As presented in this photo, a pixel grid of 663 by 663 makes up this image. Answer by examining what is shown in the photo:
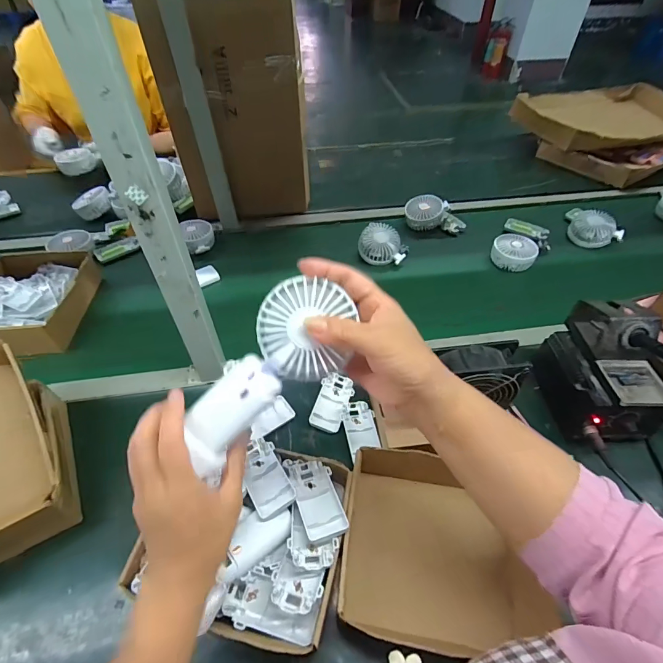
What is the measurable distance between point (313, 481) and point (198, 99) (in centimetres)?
70.8

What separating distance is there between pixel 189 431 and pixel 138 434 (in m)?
0.038

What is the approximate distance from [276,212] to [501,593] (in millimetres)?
829

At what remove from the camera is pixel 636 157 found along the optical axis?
1.178 m

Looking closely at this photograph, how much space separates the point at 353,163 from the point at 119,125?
2.981 ft

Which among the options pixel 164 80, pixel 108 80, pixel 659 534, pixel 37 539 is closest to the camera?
pixel 659 534

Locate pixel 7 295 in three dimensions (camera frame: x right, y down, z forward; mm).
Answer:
(-583, -65, 684)

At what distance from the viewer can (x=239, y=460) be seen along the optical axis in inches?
13.19

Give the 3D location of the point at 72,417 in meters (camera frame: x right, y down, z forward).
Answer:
(-0.390, 0.129, 0.572)

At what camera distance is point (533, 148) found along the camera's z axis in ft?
3.902

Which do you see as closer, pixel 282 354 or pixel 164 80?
pixel 282 354

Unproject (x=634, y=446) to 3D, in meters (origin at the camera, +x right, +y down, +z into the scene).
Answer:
(0.432, 0.164, 0.539)

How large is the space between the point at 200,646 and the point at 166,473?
25.5 centimetres

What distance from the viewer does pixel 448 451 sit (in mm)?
326

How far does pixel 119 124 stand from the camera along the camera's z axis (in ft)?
1.091

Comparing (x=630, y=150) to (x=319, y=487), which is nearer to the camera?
(x=319, y=487)

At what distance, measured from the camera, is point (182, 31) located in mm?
643

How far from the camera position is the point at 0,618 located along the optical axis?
416 millimetres

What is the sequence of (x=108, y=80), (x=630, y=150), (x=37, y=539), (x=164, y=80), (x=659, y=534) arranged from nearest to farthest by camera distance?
(x=659, y=534) < (x=108, y=80) < (x=37, y=539) < (x=164, y=80) < (x=630, y=150)

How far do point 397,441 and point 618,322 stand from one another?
326 mm

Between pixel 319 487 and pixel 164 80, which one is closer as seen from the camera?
pixel 319 487

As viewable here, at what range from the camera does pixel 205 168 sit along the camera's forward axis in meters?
0.802

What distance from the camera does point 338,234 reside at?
3.136 ft
